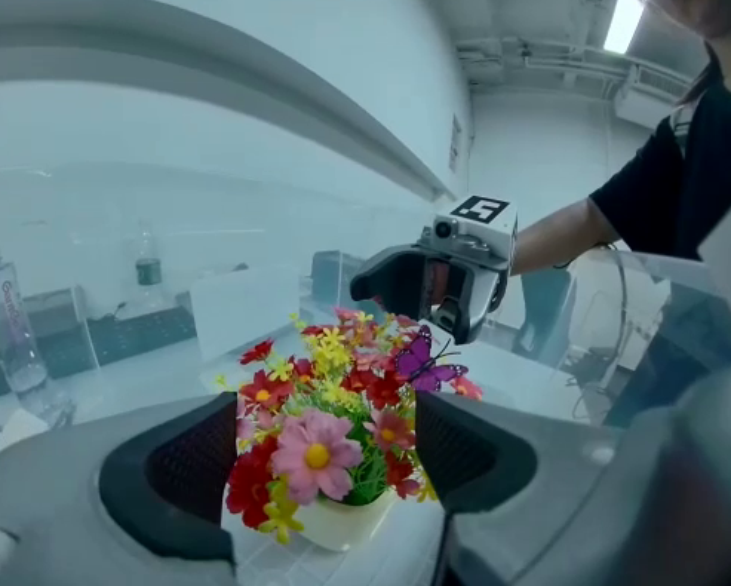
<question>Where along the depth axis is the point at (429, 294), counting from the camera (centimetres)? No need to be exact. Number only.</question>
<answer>26</answer>
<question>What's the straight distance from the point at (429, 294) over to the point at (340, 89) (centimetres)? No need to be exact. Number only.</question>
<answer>84</answer>
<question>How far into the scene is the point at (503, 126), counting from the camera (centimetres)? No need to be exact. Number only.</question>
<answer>221</answer>
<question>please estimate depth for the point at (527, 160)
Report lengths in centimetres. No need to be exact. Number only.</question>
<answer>218</answer>
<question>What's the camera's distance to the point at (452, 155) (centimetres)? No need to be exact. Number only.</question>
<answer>200</answer>
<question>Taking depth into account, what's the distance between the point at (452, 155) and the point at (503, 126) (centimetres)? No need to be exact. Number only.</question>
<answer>110</answer>
